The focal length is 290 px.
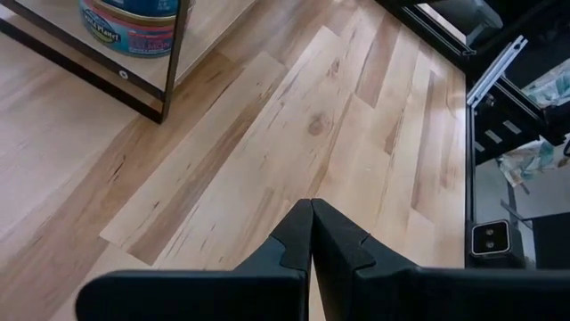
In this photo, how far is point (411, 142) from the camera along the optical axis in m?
0.427

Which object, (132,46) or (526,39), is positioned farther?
(526,39)

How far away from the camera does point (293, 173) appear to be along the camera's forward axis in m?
0.307

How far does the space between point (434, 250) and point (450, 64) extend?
452 millimetres

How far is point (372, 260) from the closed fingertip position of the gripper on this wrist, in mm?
49

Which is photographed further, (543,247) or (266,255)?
(543,247)

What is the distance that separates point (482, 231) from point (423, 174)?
10.0cm

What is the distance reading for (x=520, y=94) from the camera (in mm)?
683

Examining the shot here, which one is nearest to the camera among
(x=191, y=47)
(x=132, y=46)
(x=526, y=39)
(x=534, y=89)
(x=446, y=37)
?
(x=132, y=46)

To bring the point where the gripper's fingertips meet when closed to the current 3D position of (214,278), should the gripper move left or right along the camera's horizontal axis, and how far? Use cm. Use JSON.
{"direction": "left", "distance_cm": 1.9}

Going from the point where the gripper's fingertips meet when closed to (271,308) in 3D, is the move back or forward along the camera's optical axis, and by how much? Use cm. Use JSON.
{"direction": "back", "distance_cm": 7.4}

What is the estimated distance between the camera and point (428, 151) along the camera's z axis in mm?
436

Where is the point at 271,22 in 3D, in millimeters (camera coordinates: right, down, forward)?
(-22, -198, 406)

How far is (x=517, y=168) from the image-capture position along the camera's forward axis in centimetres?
250.9

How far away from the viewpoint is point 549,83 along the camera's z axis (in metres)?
2.769

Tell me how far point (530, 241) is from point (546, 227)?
0.462 ft

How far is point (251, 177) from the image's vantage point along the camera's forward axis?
282mm

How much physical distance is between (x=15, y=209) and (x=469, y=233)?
1.535 ft

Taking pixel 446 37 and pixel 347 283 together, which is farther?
pixel 446 37

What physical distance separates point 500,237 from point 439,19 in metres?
0.566

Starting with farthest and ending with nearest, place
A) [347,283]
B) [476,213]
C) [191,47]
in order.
[476,213]
[191,47]
[347,283]

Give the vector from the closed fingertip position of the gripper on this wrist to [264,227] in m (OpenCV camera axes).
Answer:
(-0.030, 0.040, 0.155)

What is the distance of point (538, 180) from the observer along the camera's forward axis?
2.477 m

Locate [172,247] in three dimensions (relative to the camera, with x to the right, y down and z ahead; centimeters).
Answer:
(-8.9, 6.5, 22.4)

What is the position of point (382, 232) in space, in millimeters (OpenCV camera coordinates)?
(108, 78, 324)

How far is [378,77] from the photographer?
0.468 m

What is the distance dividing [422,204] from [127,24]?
1.212 feet
